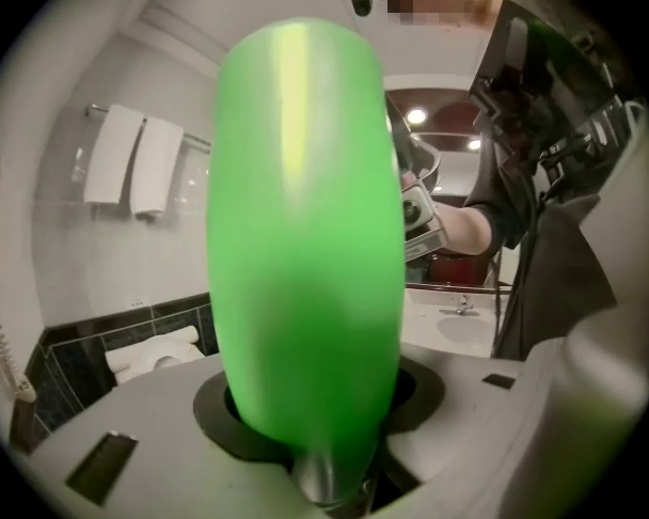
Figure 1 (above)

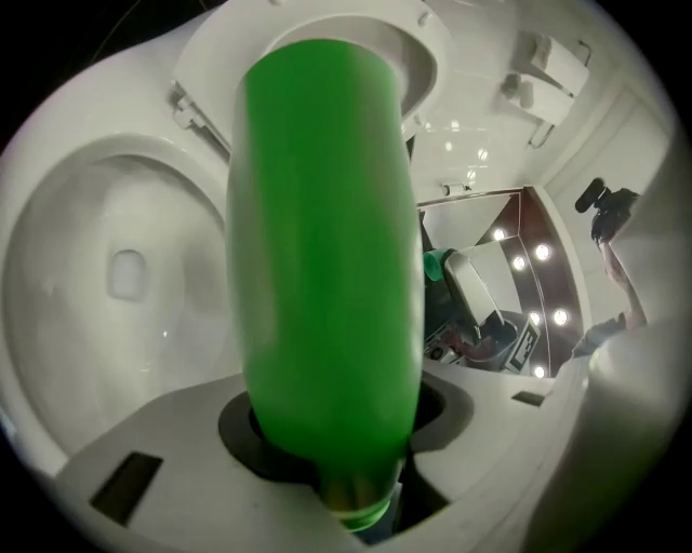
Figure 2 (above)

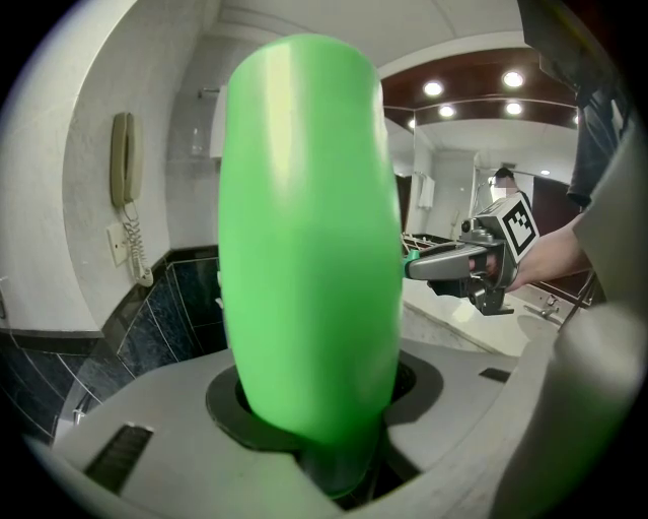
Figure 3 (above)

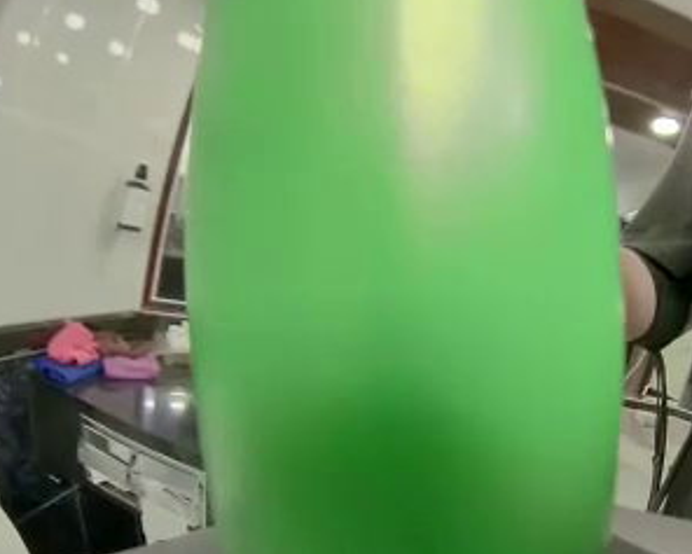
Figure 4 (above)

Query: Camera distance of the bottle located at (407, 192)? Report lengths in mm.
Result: 40 mm.
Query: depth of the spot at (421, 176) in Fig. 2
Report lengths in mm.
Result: 691 mm.
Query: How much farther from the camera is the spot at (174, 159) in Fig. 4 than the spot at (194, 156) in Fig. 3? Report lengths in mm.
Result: 522 mm.
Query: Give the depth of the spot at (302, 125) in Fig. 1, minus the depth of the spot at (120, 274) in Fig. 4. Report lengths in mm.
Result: -872 mm.
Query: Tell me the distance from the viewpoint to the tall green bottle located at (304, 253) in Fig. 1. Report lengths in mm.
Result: 40 mm.
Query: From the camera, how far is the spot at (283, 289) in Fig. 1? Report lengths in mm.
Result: 40 mm.
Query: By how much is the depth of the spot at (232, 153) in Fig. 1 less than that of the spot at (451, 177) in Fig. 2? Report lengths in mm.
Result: 664 mm.
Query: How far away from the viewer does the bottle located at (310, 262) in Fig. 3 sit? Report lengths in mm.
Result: 44 mm.
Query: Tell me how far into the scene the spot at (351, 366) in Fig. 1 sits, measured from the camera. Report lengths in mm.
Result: 45 mm.
